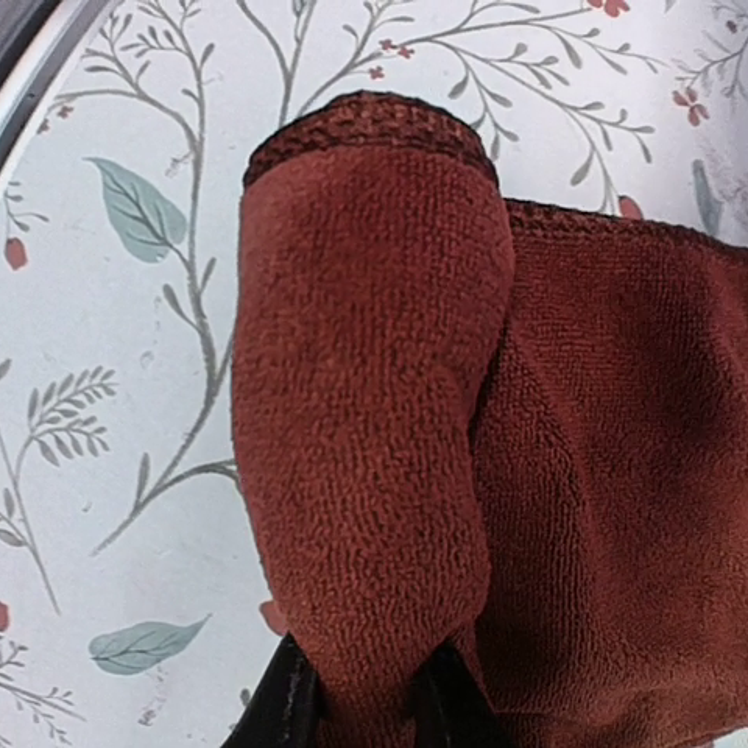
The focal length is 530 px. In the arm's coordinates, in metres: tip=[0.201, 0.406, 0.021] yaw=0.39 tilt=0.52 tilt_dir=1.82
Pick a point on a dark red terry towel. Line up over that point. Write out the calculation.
Dark red terry towel: at (549, 437)
Where the gripper would land: (360, 612)
Error right in the image ≈ 0.039 m
Error up in the image ≈ 0.038 m
Image right, in the arm's axes = (cos(yaw), sin(yaw)) = (cos(0.39), sin(0.39)) = (0.925, 0.380)
Image up, in the arm's axes = (-sin(yaw), cos(yaw)) = (-0.380, 0.925)
Move = error right × image right + error up × image up = 0.039 × (0.925, 0.380) + 0.038 × (-0.380, 0.925) = (0.022, 0.050) m
New position = tip + move = (0.201, 0.406) + (0.022, 0.050) = (0.223, 0.456) m
Distance to move = √(0.022² + 0.050²) = 0.055 m
Lined up before the move (within 0.02 m)? 0.055 ≥ 0.02, so no
